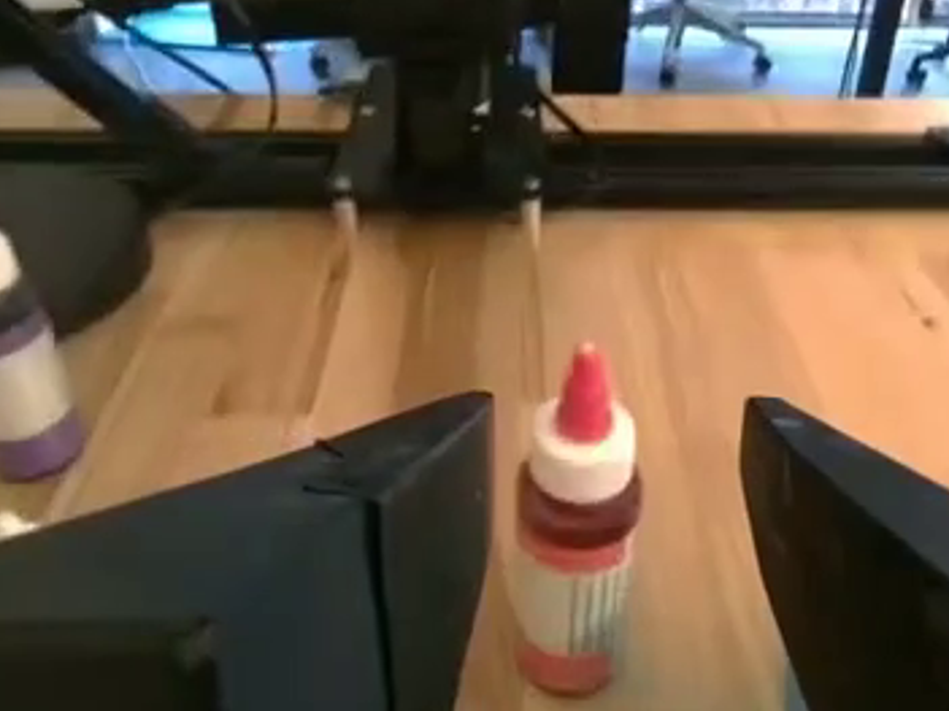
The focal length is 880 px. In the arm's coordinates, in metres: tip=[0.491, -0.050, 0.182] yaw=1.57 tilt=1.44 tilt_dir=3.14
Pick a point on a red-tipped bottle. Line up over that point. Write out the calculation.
Red-tipped bottle: pixel (574, 520)
Going straight down, the gripper lands: below the image
Gap right in the image ~ -0.003 m
Gap up in the image ~ 0.082 m
Image right, in the arm's axes = (cos(yaw), sin(yaw)) = (cos(1.57), sin(1.57)) = (0.001, 1.000)
Image up, in the arm's axes = (-sin(yaw), cos(yaw)) = (-1.000, 0.001)
Move = gap right * image right + gap up * image up = -0.003 * (0.001, 1.000) + 0.082 * (-1.000, 0.001) = (-0.082, -0.003) m
Goal = tip + move = (0.491, -0.050) + (-0.082, -0.003) = (0.409, -0.053) m
Length of the move = sqrt((-0.082)**2 + (-0.003)**2) = 0.082 m
Already lined up (within 0.02 m)? 0.082 >= 0.02, so no
